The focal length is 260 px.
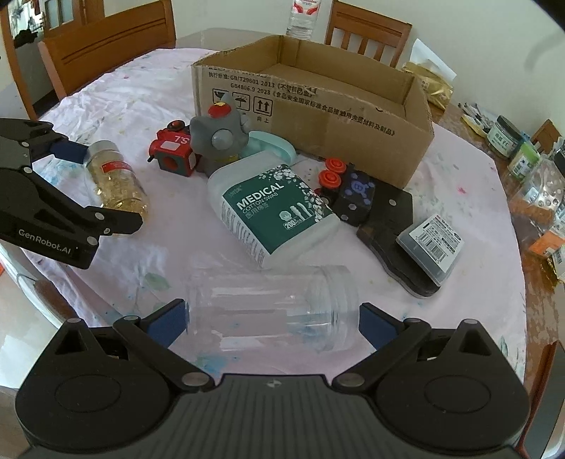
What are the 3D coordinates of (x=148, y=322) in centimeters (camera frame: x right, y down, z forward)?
(-5.1, 3.2, 9.4)

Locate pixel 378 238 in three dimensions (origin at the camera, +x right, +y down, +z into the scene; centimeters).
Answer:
(8.6, -0.3, 20.4)

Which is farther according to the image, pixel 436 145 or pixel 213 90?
pixel 436 145

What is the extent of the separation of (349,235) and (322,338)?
109mm

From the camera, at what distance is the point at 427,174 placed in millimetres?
281

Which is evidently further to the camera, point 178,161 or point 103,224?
point 178,161

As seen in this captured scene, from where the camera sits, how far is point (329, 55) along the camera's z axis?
0.354 meters

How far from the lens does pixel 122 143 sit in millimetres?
250

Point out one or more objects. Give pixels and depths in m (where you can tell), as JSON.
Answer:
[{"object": "dark toy car", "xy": [349, 191], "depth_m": 0.206}, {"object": "empty clear plastic jar", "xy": [272, 308]}, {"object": "cotton swab tub", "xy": [268, 208], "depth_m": 0.168}, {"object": "small case", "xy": [428, 243], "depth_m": 0.192}]

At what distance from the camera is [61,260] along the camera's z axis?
0.107 m

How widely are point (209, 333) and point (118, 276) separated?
3.96 inches

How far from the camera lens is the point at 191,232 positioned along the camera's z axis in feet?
0.653

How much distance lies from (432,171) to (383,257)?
183 mm

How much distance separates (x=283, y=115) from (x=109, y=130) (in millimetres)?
216

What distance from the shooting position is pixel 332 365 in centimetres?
15.5

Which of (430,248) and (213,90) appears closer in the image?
(430,248)

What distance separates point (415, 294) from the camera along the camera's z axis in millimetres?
190

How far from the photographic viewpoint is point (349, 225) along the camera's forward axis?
8.68 inches
